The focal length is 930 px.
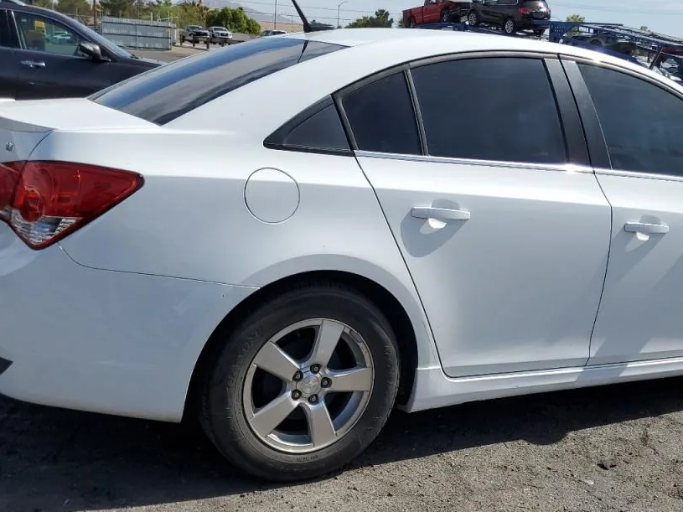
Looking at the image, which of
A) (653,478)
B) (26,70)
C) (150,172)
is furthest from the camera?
(26,70)

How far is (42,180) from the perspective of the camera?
3099 millimetres

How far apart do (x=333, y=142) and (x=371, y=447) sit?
4.33ft

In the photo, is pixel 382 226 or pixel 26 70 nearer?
pixel 382 226

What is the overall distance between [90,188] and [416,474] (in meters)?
1.64

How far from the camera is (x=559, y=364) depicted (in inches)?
152

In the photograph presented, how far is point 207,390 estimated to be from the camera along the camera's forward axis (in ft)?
10.6

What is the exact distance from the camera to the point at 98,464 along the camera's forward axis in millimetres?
3579

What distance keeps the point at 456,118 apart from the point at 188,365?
1.42m

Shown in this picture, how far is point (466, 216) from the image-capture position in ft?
11.4

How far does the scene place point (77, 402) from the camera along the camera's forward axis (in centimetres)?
317

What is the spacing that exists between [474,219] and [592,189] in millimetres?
629

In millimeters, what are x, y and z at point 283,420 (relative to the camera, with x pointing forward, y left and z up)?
(3389, 209, -599)

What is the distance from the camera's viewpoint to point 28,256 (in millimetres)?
3092

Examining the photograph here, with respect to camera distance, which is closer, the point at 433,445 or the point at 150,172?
the point at 150,172

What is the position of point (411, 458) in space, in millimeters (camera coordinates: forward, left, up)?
(3775, -286, -833)

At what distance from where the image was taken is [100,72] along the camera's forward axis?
9.13m

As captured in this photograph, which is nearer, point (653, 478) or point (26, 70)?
point (653, 478)

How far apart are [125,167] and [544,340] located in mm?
1813

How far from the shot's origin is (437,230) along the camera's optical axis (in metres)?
3.44

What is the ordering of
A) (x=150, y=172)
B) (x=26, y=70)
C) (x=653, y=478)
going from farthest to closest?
(x=26, y=70)
(x=653, y=478)
(x=150, y=172)

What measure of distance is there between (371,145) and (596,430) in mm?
1719

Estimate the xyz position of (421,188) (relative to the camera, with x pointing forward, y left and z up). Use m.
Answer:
(3.43, -0.30, 0.25)
